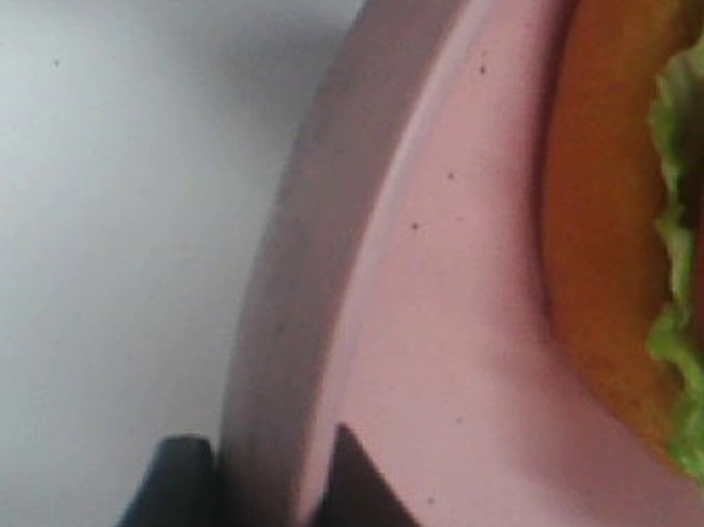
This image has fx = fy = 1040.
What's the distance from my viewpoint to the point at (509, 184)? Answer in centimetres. It's about 15.1 centimetres away.
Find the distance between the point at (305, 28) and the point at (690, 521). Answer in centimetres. I'd say 14.6 centimetres.
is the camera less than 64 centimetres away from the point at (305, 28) Yes
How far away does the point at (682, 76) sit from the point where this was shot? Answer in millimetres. I'd estimate 139 millimetres.
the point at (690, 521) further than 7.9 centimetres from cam Yes
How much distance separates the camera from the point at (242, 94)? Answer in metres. I'd estimate 0.249 metres.
